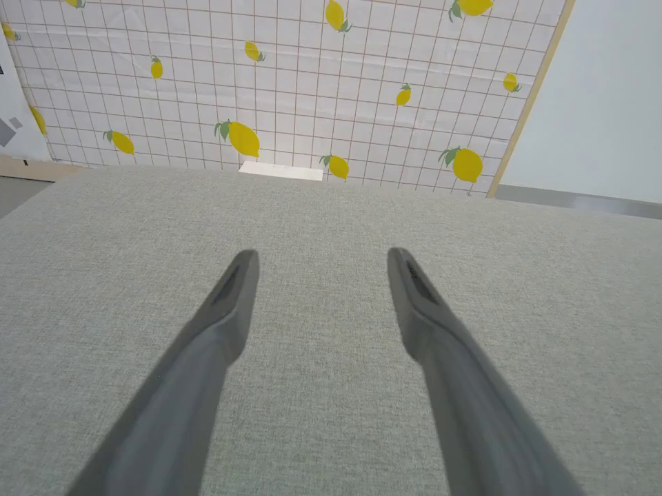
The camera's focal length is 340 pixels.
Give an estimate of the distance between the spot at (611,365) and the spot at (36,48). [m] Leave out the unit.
1.180

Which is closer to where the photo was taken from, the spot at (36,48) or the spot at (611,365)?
spot at (611,365)

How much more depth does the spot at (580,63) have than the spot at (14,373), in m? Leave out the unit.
0.731

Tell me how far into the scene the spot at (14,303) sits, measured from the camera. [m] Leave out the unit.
0.210

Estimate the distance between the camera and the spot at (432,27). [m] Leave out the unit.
0.716

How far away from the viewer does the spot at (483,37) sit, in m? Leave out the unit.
0.726

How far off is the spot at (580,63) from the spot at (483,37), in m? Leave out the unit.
0.389

